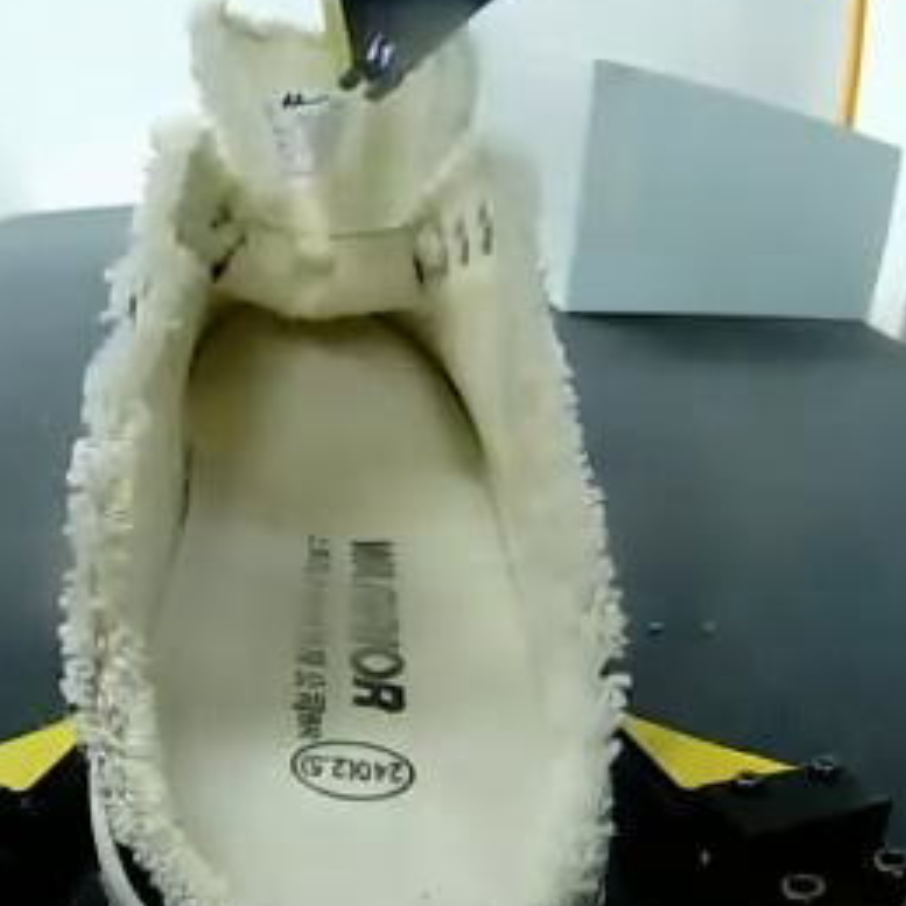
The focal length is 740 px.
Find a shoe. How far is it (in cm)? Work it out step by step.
Position in the image: (344, 687)
Endpoints: (71, 533), (606, 560)
Apparent size = √((606 - 71)² + (560 - 533)²) = 536 px
True size ≈ 7.1 cm
Distance from the camera = focal length · true size / apparent size = 740 · 7.1 / 536 = 9.8 cm
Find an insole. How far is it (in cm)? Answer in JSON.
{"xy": [362, 757], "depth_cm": 9.5}
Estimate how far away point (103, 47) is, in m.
1.182
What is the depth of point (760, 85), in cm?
136.6
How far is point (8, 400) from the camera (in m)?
0.257
